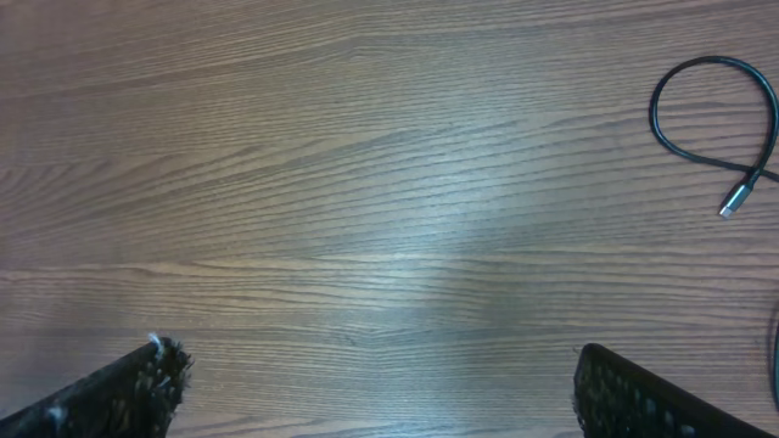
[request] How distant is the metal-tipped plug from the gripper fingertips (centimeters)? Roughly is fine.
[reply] ~38 centimetres
